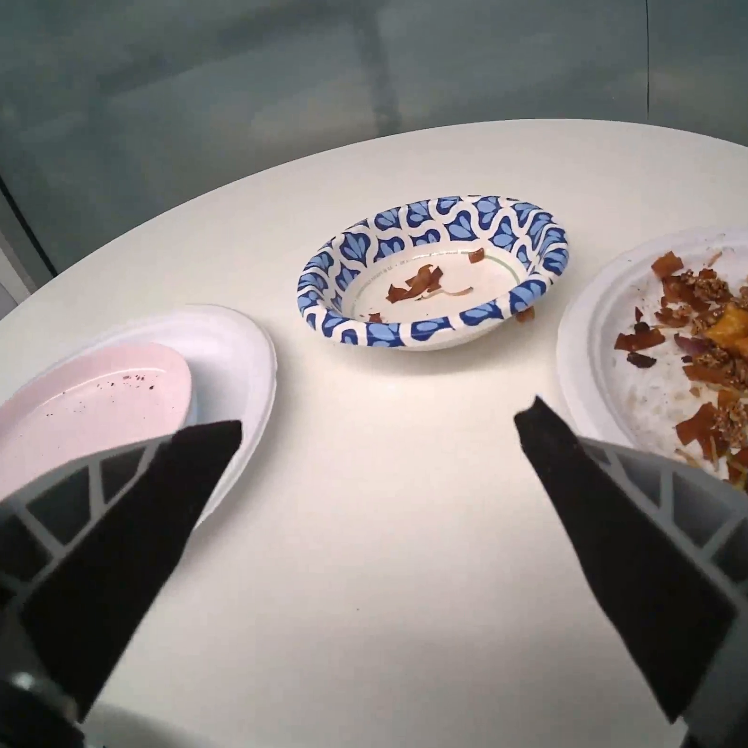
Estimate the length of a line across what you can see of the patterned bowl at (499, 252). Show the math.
Physical span ≈ 17.0 cm
Edge pixels: (297, 292), (568, 254)
Span in pixels = √((568 − 297)² + (292 − 254)²) = 274 px
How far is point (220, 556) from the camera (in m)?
0.206
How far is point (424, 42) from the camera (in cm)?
71.7
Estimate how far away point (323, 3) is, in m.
0.700
